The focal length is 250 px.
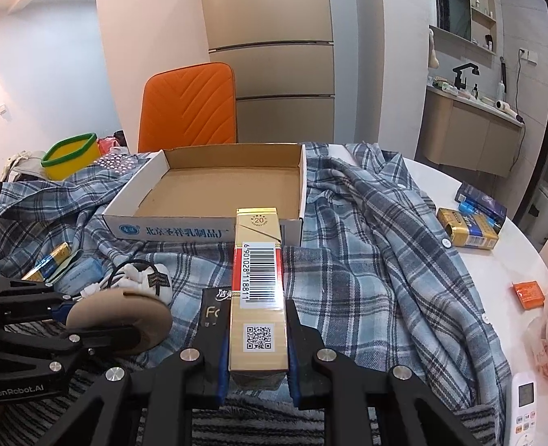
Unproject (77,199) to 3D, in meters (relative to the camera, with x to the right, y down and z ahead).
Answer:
(-0.314, -0.045, 0.310)

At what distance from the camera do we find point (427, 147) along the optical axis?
117.6 centimetres

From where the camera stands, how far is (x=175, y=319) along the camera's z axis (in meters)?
0.189

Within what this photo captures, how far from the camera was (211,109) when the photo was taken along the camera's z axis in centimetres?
62.3

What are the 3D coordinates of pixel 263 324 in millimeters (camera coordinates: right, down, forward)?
(-4, 38, 90)

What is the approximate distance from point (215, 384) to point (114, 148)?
2.806 m

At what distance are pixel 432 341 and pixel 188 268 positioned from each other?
8.93 inches

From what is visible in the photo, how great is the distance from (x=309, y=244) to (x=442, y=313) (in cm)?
14.8

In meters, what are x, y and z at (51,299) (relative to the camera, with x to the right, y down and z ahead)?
(-0.159, 0.052, 0.120)

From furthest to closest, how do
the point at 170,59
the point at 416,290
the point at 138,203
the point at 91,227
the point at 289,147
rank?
the point at 170,59
the point at 289,147
the point at 138,203
the point at 91,227
the point at 416,290

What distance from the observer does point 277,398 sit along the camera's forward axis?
0.137 metres

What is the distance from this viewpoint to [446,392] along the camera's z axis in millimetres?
115

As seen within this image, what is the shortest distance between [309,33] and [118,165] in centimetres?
87.3

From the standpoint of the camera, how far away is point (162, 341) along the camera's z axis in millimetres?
168

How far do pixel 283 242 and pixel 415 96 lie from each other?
1175 mm

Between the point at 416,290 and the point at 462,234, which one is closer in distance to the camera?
the point at 416,290

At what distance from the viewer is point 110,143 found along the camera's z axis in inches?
89.75

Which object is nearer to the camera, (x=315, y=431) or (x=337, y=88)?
(x=315, y=431)

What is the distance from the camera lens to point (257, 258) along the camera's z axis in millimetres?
113

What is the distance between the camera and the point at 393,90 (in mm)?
963

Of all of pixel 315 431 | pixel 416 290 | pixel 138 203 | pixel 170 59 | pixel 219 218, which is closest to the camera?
pixel 315 431

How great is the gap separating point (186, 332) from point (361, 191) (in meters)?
0.237

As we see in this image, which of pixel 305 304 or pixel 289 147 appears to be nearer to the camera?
pixel 305 304
